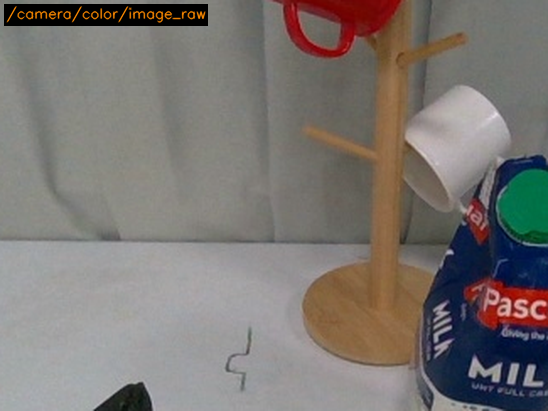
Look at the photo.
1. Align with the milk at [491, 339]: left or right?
right
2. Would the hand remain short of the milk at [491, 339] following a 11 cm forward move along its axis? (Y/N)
Y
